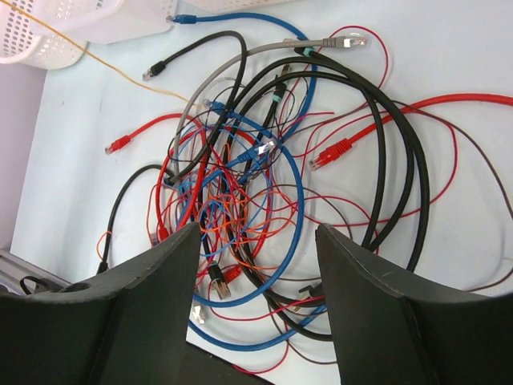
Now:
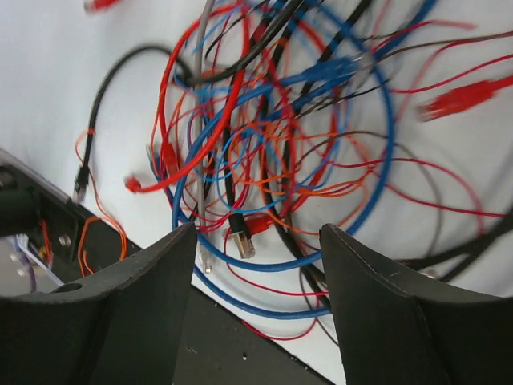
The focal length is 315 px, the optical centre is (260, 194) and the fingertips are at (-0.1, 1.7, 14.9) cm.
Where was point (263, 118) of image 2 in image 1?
[221, 192]
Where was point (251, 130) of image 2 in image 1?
[214, 202]
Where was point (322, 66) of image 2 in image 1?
[248, 151]
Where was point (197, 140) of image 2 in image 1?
[181, 216]
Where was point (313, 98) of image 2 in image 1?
[250, 173]
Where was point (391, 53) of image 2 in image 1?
[290, 136]
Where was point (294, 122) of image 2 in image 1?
[241, 190]
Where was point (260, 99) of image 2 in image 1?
[218, 181]
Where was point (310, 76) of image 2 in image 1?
[242, 158]
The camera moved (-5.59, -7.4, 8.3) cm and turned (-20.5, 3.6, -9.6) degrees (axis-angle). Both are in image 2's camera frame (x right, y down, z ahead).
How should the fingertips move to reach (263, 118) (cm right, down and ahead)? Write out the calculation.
In image 1: (221, 192)
Lens distortion: small
Corrected for the turn = (221, 192) rotated by (20.5, -3.6, 9.6) degrees = (208, 65)
Disparity in x = 208 - 263 = -55 px
Pixels from centre = 208 - 260 = -52 px
Depth = (focal length * move right - pixels from centre * move ahead) / disparity = (315 * (-5.59) - (-52) * 8.3) / (-55) = (-1760.85 - (-431.6)) / (-55) = -1329.25 / (-55) = 24.2 cm
Right of the camera = (x - centre x) * depth / focal length = (263 - 260) * 24.2 / 315 = 0.2 cm
Down from the camera = (y - centre y) * depth / focal length = (118 - 194) * 24.2 / 315 = -5.8 cm
Offset = (right, down, depth) - fingertips = (0.2, -5.8, 24.2) - (-0.1, 1.7, 14.9) = (0.3, -7.5, 9.3) cm
If I closed now, would that point be between the fingertips? no
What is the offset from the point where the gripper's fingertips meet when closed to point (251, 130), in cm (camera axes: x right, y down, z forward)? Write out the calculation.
In image 1: (214, 202)
Lens distortion: small
Corrected for the turn = (214, 202) rotated by (20.5, -3.6, 9.6) degrees = (199, 75)
Disparity in y = 75 - 130 = -55 px
Pixels from centre = 75 - 194 = -119 px
Depth = (focal length * move down - pixels from centre * move ahead) / disparity = (315 * (-7.4) - (-119) * 8.3) / (-55) = (-2331 - (-987.7)) / (-55) = -1343.3 / (-55) = 24.4 cm
Right of the camera = (x - centre x) * depth / focal length = (251 - 260) * 24.4 / 315 = -0.7 cm
Down from the camera = (y - centre y) * depth / focal length = (130 - 194) * 24.4 / 315 = -5.0 cm
Offset = (right, down, depth) - fingertips = (-0.7, -5.0, 24.4) - (-0.1, 1.7, 14.9) = (-0.6, -6.7, 9.5) cm
If I closed now, would that point be between the fingertips? no
